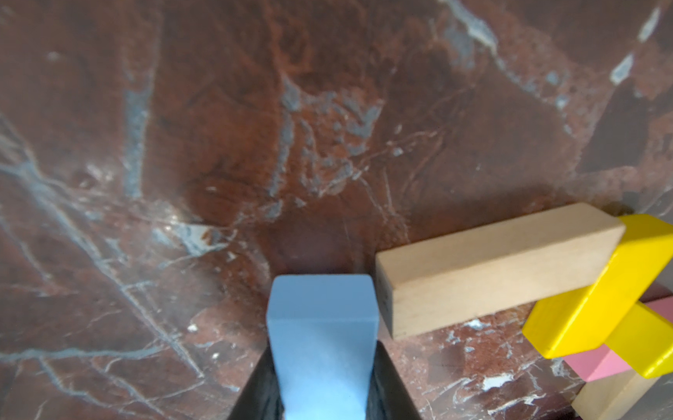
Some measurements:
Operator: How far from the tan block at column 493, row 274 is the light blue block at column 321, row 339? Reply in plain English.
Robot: Straight-line distance, the light blue block at column 321, row 339 to the tan block at column 493, row 274: 5.4 cm.
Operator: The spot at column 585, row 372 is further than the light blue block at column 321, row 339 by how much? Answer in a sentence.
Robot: Behind the light blue block at column 321, row 339, at a greater camera distance, sits the spot at column 585, row 372, by 6.9 cm.
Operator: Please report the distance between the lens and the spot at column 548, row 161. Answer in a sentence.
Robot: The range from the camera to the spot at column 548, row 161 is 8.3 cm.
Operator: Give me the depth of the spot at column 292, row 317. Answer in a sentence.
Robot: Looking through the camera, the spot at column 292, row 317 is about 6.6 cm away.
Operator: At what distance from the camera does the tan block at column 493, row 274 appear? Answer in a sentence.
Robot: The camera depth at the tan block at column 493, row 274 is 8.0 cm.
